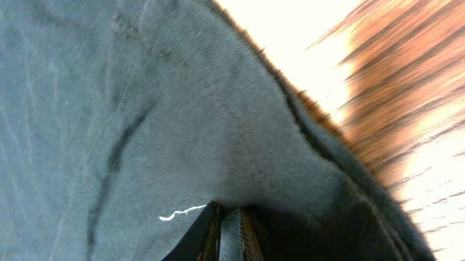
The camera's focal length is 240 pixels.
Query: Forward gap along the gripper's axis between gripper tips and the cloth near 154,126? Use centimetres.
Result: The fingertips would draw even with the cloth near 154,126 after a forward move of 1.2 centimetres.
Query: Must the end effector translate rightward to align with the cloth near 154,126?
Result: nope
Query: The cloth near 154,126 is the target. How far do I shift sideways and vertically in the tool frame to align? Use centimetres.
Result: The in-plane displacement from the gripper axis to the cloth near 154,126 amounts to 3.0 centimetres left and 3.4 centimetres up.
